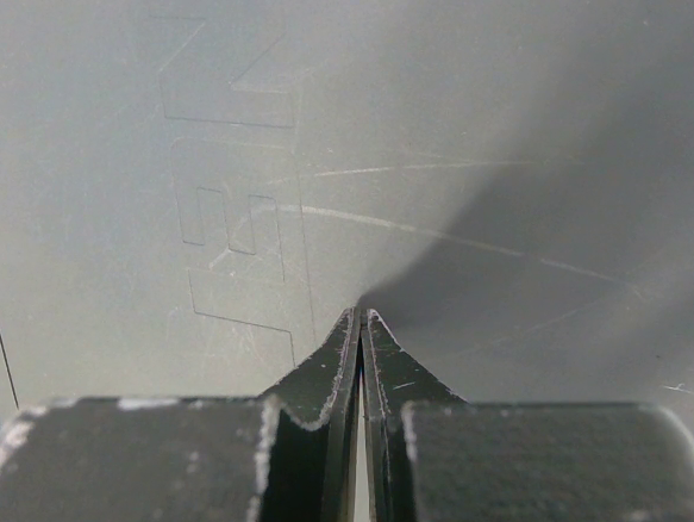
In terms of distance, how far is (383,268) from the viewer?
0.493ft

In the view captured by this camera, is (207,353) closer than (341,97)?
No

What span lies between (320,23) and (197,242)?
0.085 metres

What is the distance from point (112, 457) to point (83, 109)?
177 mm

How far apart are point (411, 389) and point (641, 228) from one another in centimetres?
8.6

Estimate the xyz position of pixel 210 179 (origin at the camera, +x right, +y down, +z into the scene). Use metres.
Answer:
(-0.047, -0.028, 0.164)

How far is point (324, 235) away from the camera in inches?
6.08

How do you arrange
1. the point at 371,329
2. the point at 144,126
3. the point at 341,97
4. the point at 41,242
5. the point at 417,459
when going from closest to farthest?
the point at 417,459 → the point at 371,329 → the point at 341,97 → the point at 144,126 → the point at 41,242

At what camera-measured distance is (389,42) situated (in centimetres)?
13.5

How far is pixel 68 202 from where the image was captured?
186 mm

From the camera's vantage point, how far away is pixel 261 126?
0.503 feet

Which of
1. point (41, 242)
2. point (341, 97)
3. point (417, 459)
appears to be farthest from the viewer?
point (41, 242)

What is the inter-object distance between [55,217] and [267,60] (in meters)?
0.110

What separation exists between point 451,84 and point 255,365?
0.385 feet

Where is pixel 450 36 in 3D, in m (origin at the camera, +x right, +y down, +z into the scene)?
(0.029, -0.063, 0.129)

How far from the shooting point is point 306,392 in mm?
82

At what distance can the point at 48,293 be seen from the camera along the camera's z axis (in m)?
0.199

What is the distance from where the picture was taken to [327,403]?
77 millimetres

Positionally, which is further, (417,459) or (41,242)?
(41,242)

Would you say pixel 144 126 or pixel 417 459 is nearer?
pixel 417 459

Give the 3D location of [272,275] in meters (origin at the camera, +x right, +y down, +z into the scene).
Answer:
(-0.026, 0.005, 0.164)

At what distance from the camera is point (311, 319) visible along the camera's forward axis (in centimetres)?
16.3

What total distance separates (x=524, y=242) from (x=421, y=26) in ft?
0.224
